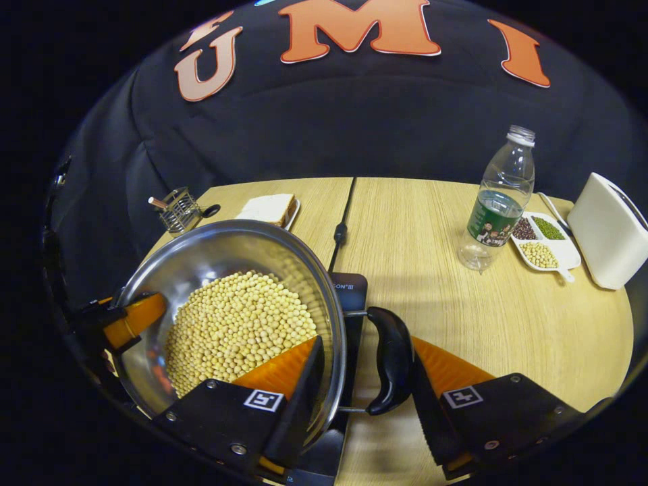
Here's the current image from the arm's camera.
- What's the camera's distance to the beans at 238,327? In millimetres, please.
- Approximately 190 mm
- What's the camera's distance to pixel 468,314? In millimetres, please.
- Approximately 209 mm
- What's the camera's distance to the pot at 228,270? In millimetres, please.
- Approximately 240 mm
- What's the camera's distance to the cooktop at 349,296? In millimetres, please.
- Approximately 205 mm
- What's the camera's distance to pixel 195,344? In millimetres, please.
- Approximately 180 mm
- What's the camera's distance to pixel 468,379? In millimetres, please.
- Approximately 64 mm
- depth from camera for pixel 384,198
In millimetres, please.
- Approximately 416 mm
